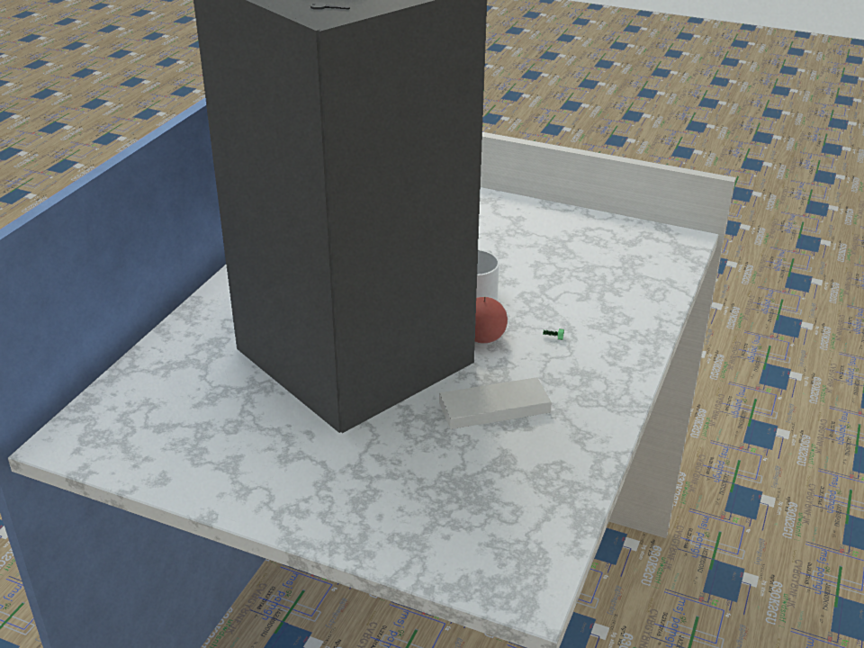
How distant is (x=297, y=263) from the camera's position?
145.8cm

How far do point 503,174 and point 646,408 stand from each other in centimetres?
74.2

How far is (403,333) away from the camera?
1.552 meters

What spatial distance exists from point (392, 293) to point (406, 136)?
23.8cm

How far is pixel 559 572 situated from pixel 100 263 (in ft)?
2.806

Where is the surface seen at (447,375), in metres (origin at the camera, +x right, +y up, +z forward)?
(0.025, -0.083, 1.672)

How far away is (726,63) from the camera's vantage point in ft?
16.942

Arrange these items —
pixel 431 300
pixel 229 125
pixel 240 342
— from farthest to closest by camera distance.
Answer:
1. pixel 240 342
2. pixel 431 300
3. pixel 229 125

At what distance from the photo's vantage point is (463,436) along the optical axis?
5.096ft

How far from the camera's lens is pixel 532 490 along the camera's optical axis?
1.460m

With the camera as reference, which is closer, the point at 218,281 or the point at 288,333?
the point at 288,333

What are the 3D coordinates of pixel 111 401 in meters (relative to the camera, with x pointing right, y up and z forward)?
(-0.497, -0.121, 1.616)

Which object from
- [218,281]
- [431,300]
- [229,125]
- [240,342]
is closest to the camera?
[229,125]

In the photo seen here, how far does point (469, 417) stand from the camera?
1562 millimetres

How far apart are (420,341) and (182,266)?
0.521 metres

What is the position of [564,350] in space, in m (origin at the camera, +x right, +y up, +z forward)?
(0.221, -0.044, 1.734)

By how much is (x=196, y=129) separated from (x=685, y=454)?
63.73 inches

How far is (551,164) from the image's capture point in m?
2.122

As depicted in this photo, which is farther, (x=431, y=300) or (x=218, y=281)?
(x=218, y=281)

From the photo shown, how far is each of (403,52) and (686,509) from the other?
167.7 centimetres

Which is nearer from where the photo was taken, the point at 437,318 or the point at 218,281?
the point at 437,318

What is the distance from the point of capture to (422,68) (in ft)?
4.408

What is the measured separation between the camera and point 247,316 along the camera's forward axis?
165.2 cm
